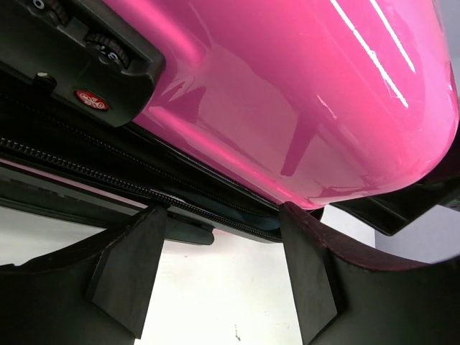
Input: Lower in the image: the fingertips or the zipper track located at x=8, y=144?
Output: the fingertips
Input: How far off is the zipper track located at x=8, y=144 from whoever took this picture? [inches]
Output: 4.1 inches
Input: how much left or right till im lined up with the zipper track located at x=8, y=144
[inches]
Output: 3.1 inches left
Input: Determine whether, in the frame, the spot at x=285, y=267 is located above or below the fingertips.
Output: below
